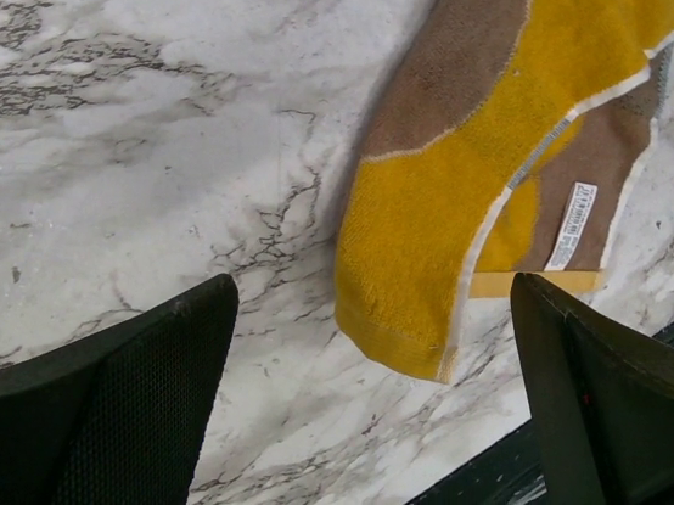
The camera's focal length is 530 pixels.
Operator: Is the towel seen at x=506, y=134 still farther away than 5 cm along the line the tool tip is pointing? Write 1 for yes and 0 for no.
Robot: 1
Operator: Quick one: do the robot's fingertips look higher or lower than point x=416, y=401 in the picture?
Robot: The robot's fingertips are higher in the picture.
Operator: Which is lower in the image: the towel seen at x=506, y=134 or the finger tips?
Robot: In the image, the finger tips appear lower than the towel seen at x=506, y=134.
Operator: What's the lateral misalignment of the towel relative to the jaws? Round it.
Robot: Looks like 6 cm right.
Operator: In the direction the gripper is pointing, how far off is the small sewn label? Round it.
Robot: It's 12 cm.
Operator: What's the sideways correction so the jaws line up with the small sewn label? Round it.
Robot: Estimate: 11 cm right.
